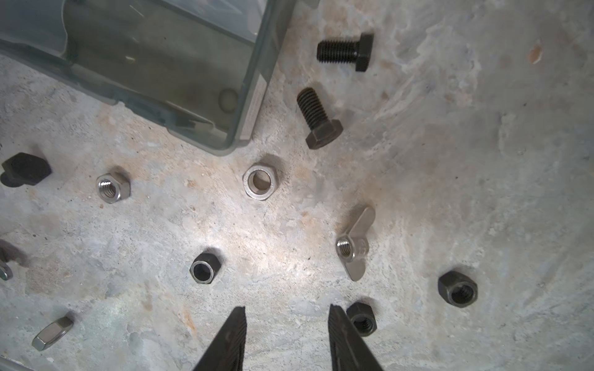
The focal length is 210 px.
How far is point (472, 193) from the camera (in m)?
0.14
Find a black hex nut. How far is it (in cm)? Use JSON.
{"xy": [359, 312], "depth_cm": 16.2}
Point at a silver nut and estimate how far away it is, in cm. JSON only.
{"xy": [112, 183], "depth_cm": 16.6}
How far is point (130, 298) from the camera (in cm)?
19.9
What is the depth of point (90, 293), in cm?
20.3
